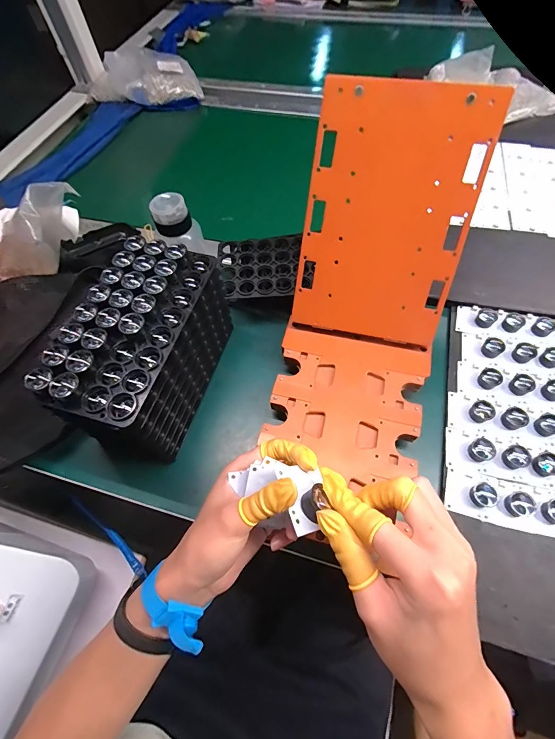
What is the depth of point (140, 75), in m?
0.732
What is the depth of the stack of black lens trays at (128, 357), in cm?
35.9
